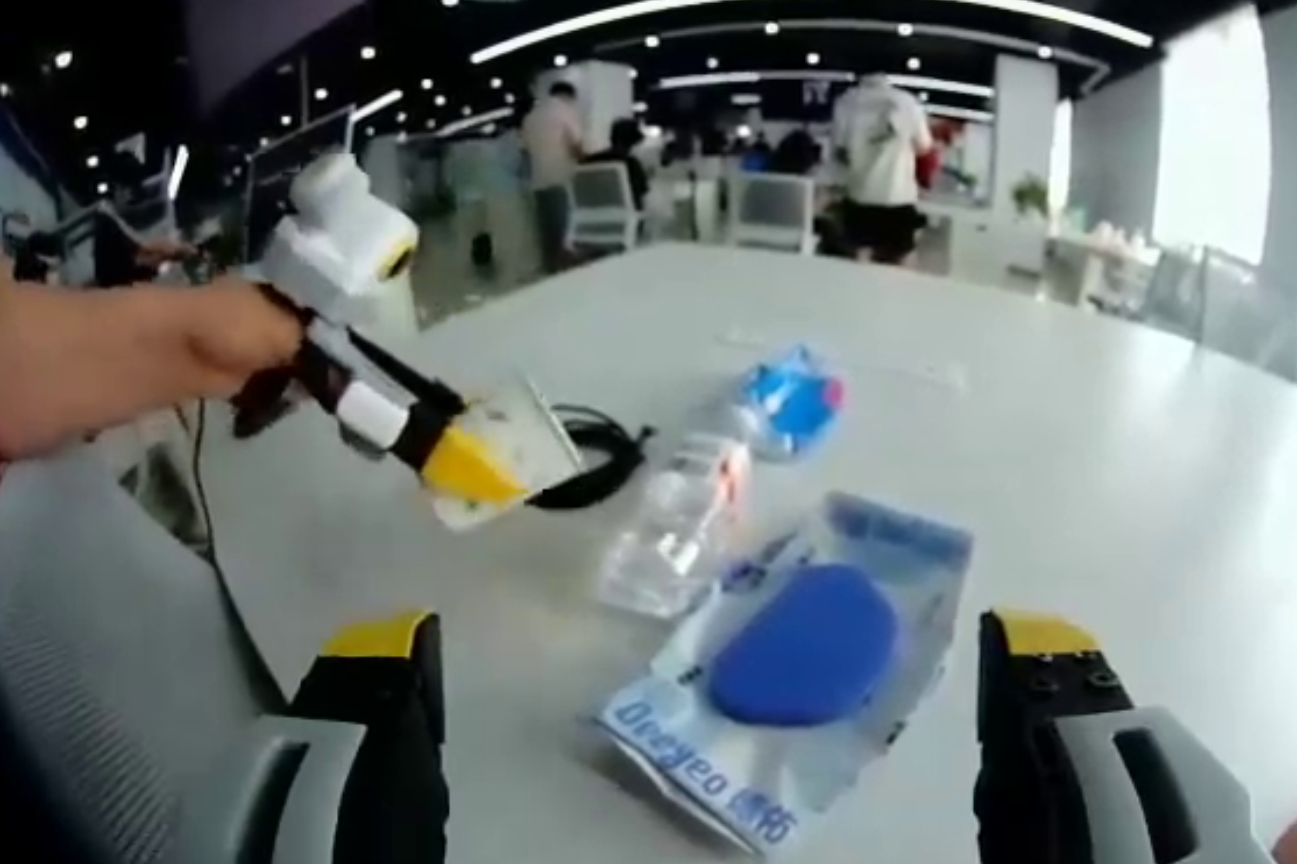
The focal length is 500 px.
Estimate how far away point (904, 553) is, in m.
0.264
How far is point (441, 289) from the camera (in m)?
3.714
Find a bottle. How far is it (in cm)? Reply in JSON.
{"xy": [662, 560], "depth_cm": 25.1}
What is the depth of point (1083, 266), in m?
2.701
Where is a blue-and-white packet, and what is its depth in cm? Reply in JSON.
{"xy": [755, 781], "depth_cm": 15.5}
